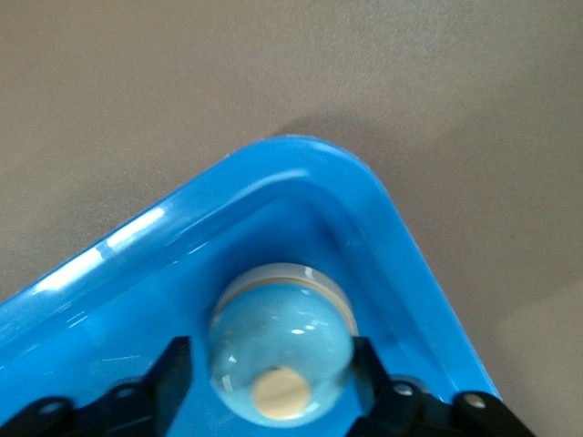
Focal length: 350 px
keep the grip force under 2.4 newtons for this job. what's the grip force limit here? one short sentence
the grip force limit is 2.4 newtons.
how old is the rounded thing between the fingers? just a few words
can't tell from the photo
How far away does point (308, 42) sit from the point where this was shot?
5.3 inches
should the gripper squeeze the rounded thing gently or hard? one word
gently
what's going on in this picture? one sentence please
a black two-fingered gripper is over a shiny blue tray, with a rounded light blue object with a cream spot between its fingers, on a plain greyish-beige surface.
